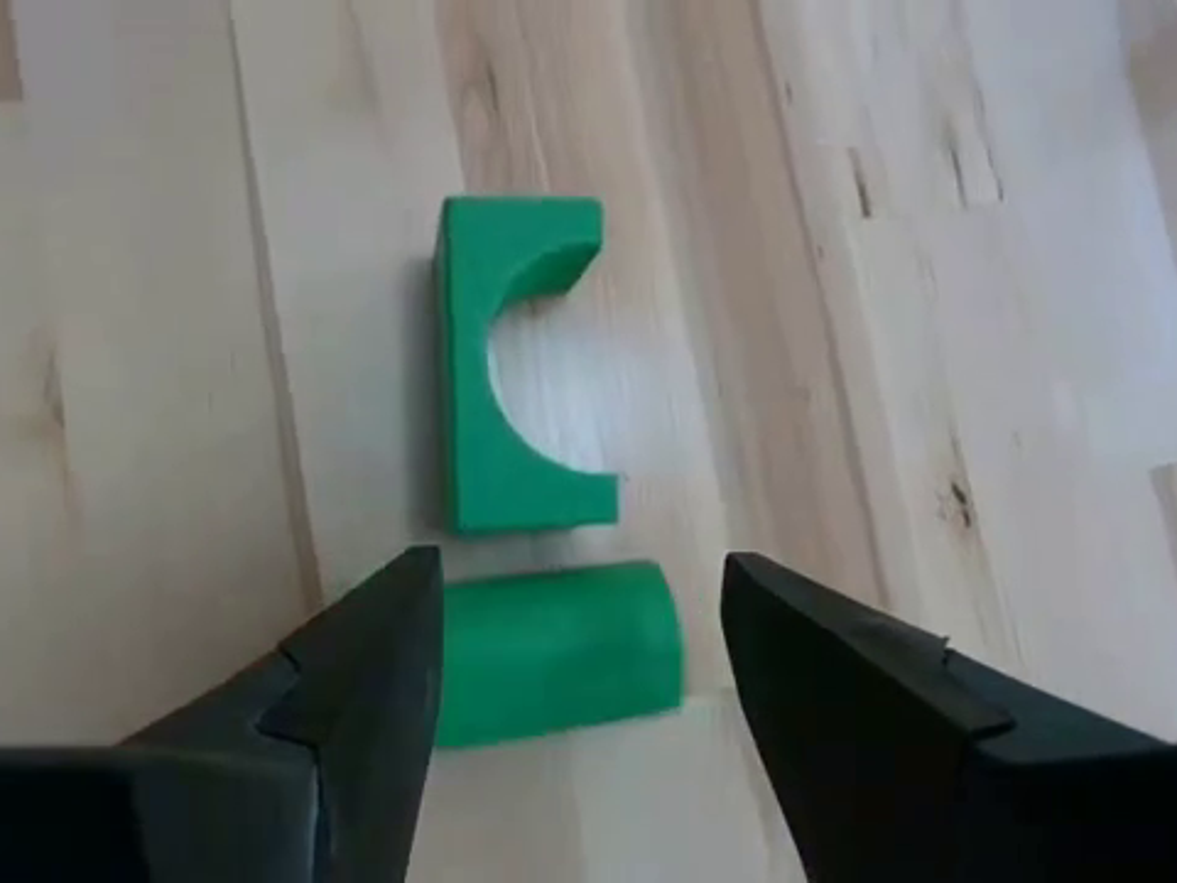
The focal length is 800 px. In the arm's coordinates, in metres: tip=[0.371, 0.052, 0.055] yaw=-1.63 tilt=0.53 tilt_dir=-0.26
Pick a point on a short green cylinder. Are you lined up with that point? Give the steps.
Short green cylinder: at (552, 648)
Spot straight below the gripper: (554, 576)
Offset right in the picture ≈ -0.001 m
Offset up in the picture ≈ -0.013 m
Picture right, in the arm's axes = (cos(yaw), sin(yaw)) = (cos(-1.63), sin(-1.63)) = (-0.059, -0.998)
Picture up, in the arm's axes = (-sin(yaw), cos(yaw)) = (0.998, -0.059)
Move = offset right × picture right + offset up × picture up = -0.001 × (-0.059, -0.998) + (-0.013) × (0.998, -0.059) = (-0.013, 0.002) m
New position = tip + move = (0.371, 0.052) + (-0.013, 0.002) = (0.358, 0.054) m
Length of the move = √((-0.013)² + 0.002²) = 0.013 m
Lined up (within 0.02 m)? 0.013 < 0.02, so yes
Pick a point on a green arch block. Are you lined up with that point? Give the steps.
Green arch block: at (472, 369)
Spot straight below the gripper: (554, 576)
Offset right in the picture ≈ -0.016 m
Offset up in the picture ≈ 0.035 m
Picture right, in the arm's axes = (cos(yaw), sin(yaw)) = (cos(-1.63), sin(-1.63)) = (-0.059, -0.998)
Picture up, in the arm's axes = (-sin(yaw), cos(yaw)) = (0.998, -0.059)
Move = offset right × picture right + offset up × picture up = -0.016 × (-0.059, -0.998) + 0.035 × (0.998, -0.059) = (0.036, 0.014) m
New position = tip + move = (0.371, 0.052) + (0.036, 0.014) = (0.407, 0.066) m
Length of the move = √(0.036² + 0.014²) = 0.039 m
Lined up (within 0.02 m)? 0.039 ≥ 0.02, so no
